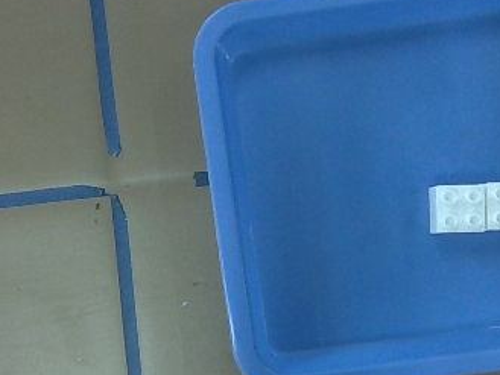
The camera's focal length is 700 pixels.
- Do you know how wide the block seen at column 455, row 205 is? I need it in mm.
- 35 mm
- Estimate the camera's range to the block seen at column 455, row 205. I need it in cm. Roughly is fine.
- 47 cm
